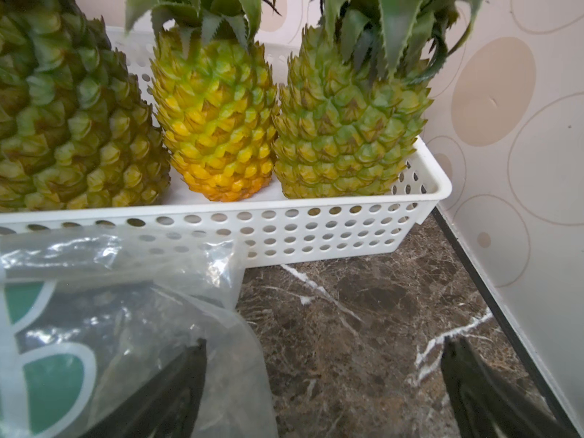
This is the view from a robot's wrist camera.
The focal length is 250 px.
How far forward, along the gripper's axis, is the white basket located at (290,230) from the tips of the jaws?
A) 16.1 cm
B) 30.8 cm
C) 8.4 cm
C
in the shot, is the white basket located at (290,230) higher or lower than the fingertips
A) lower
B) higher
B
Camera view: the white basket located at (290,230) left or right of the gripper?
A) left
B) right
A
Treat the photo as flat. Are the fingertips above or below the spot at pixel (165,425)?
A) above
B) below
A
